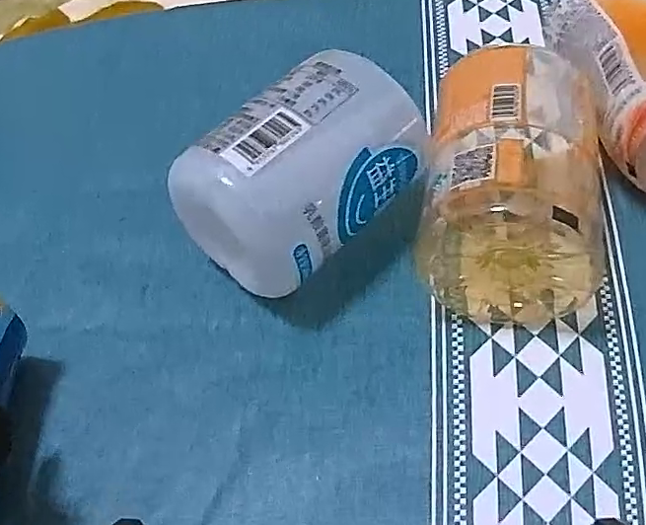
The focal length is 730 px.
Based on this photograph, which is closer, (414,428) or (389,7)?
(414,428)

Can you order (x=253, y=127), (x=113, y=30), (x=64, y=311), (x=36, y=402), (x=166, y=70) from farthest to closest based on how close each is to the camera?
(x=113, y=30), (x=166, y=70), (x=64, y=311), (x=36, y=402), (x=253, y=127)

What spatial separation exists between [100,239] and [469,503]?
0.600 ft

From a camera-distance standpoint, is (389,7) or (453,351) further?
(389,7)

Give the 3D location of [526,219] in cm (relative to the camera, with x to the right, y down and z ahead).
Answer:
(5.7, -1.3, 20.2)

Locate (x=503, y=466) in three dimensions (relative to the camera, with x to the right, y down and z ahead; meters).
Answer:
(0.055, 0.062, 0.214)

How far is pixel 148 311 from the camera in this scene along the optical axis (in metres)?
0.272

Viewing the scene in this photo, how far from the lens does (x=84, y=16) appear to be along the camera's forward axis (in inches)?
29.94

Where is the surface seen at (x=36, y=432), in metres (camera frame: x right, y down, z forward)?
(-0.105, 0.060, 0.250)

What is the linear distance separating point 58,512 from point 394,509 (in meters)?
0.115

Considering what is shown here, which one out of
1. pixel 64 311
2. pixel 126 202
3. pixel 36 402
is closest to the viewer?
pixel 36 402

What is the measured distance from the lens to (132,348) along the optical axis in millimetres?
264

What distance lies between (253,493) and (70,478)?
68 mm

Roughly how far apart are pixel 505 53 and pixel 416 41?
109 mm

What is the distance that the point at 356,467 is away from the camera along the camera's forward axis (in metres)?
0.223

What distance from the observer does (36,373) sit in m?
0.265

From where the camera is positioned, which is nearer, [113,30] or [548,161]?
[548,161]

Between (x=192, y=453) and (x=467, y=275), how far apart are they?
107 millimetres

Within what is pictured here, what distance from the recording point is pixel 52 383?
0.261 metres

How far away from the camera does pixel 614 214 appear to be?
0.859 feet

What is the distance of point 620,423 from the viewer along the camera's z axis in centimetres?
21.5

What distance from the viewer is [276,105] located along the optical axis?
23.8 centimetres

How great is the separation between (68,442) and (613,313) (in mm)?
196
